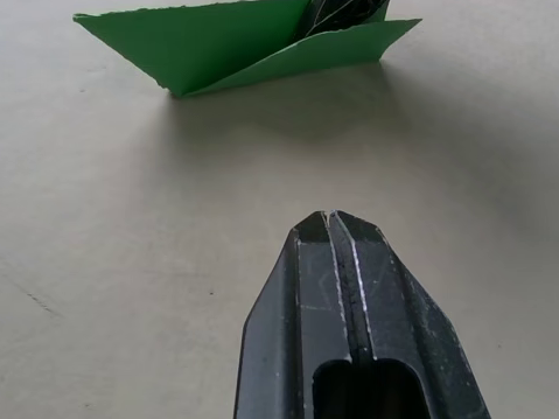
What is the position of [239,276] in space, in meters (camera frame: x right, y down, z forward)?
(-0.012, 0.021, 0.144)

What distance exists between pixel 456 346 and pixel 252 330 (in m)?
0.029

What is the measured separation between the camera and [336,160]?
0.583 ft

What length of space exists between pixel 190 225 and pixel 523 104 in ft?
0.576

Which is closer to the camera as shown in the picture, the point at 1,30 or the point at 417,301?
the point at 417,301

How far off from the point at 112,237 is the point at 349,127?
0.102m

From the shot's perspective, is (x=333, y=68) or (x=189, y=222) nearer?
(x=189, y=222)

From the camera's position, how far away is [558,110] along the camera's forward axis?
224 mm

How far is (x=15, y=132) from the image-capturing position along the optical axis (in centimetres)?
15.4

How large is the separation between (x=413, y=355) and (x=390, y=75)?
180 millimetres

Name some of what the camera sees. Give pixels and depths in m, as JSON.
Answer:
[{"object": "paper airplane", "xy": [235, 42], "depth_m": 0.170}]

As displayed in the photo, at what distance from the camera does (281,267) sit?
2.95 inches

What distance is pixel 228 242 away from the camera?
0.149 metres

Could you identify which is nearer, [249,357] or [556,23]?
[249,357]

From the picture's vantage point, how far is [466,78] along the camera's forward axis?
224mm

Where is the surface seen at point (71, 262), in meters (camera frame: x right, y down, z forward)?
(-0.060, 0.015, 0.134)

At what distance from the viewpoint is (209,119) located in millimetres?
176

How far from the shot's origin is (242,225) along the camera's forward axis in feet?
0.505
